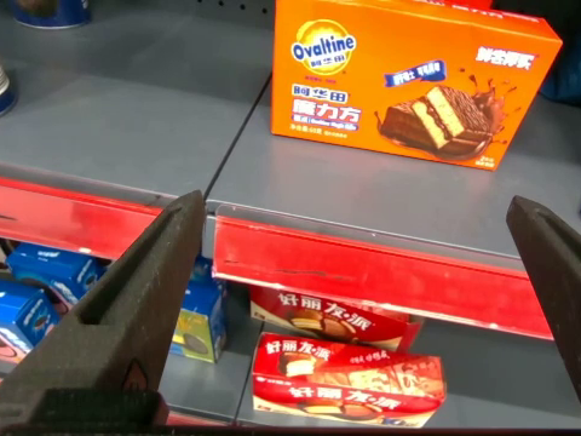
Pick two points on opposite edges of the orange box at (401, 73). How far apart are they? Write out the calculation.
True size: about 18.0 cm
Opposite edges: (272, 52), (535, 96)
Size in the image = sqrt((535 - 272)^2 + (96 - 52)^2) = 267 px
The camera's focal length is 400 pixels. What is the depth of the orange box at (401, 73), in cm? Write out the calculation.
Distance from the camera = focal length * true size / size in the image = 400 * 18.0 / 267 = 27.0 cm
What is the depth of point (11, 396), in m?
0.061
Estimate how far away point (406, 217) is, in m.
0.264
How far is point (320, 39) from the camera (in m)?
0.255
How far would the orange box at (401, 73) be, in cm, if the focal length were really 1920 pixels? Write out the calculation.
Distance from the camera = focal length * true size / size in the image = 1920 * 18.0 / 267 = 129.4 cm
